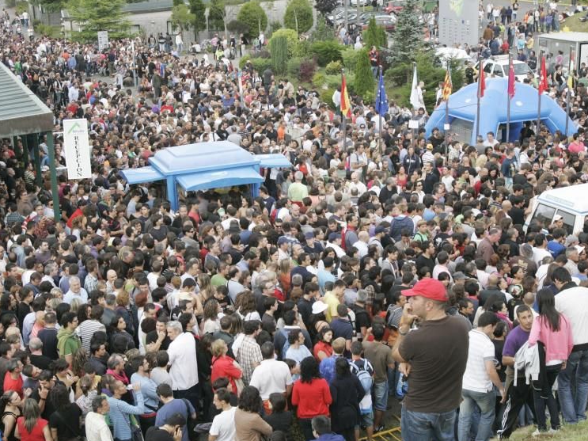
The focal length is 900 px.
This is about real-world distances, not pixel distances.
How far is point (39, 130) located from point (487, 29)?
31424 millimetres

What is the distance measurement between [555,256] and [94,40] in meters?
39.6

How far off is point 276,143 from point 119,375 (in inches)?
583

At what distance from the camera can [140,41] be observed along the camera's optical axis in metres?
46.1

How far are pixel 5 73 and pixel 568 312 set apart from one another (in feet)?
52.9

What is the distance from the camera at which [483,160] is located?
60.6 feet

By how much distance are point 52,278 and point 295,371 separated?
14.4 ft

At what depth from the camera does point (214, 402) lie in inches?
342

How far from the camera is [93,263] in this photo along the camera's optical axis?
11.8 metres

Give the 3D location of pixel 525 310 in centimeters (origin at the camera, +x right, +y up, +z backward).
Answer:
(221, -86, -868)

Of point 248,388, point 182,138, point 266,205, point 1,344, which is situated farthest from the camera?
point 182,138

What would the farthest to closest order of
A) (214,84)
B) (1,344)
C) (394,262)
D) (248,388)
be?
(214,84) > (394,262) > (1,344) > (248,388)

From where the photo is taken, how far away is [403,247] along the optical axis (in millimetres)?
12843

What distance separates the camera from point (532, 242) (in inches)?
491

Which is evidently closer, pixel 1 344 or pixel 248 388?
pixel 248 388

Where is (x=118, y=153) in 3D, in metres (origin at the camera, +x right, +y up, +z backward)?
(-4.15, 1.57, -21.26)

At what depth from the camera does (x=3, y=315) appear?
10.1m

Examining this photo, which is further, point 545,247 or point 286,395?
point 545,247

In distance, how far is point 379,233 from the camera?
1359cm

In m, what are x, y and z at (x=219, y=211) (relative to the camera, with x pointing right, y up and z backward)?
(-1.29, 0.15, -15.68)

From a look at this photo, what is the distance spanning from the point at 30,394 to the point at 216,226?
5.65 m

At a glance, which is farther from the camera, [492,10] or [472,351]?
[492,10]

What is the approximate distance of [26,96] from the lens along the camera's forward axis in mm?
17502
